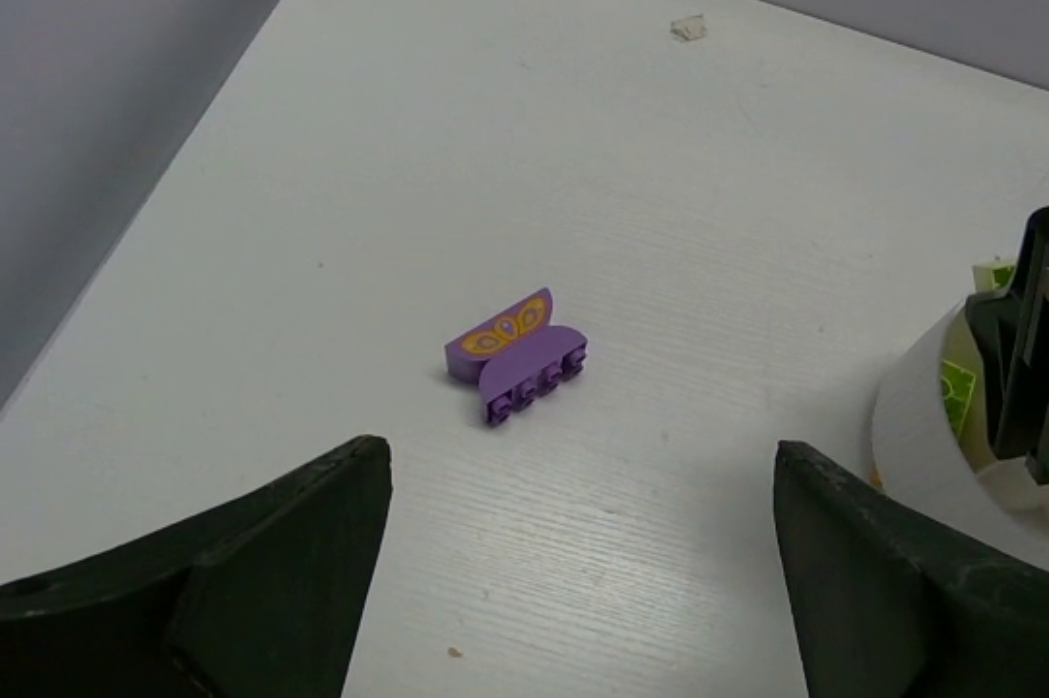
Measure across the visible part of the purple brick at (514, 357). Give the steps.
Actual size ≈ 5.5 cm
Opposite edges: (475, 383), (563, 326)
Size in pixels = sqrt((563 - 475)^2 + (383 - 326)^2) = 105 px
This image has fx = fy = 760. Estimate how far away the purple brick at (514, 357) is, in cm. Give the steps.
Depth = focal length * actual size / size in pixels = 760 * 5.5 / 105 = 39.8 cm
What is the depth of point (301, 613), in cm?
10.8
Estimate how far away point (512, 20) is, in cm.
52.6
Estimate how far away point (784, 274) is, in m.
0.468
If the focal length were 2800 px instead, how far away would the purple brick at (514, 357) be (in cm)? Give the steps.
Depth = focal length * actual size / size in pixels = 2800 * 5.5 / 105 = 146.7 cm
